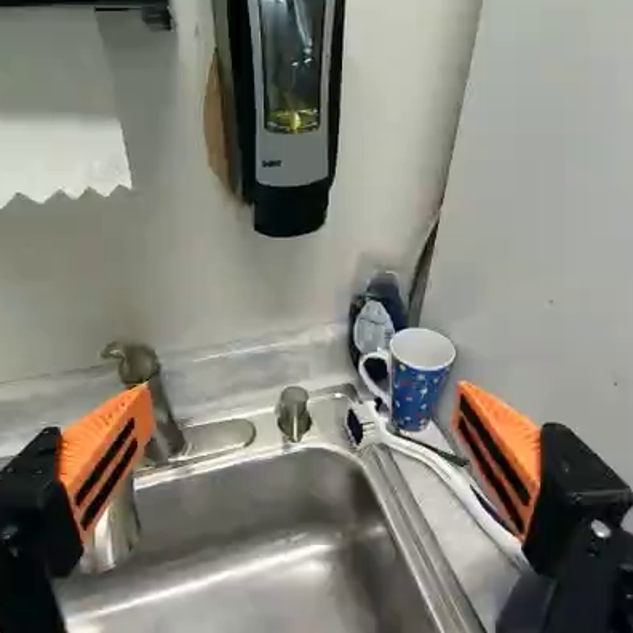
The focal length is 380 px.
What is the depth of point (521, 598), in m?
0.320
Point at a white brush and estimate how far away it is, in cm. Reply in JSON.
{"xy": [446, 477], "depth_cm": 49.9}
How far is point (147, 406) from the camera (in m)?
0.182
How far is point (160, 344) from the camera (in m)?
0.587
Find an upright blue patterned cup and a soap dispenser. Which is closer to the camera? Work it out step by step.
Upright blue patterned cup: at (419, 378), depth ≈ 50.7 cm
Soap dispenser: at (291, 48), depth ≈ 33.6 cm
Compare the depths: 33.6 < 50.7
Closer: soap dispenser
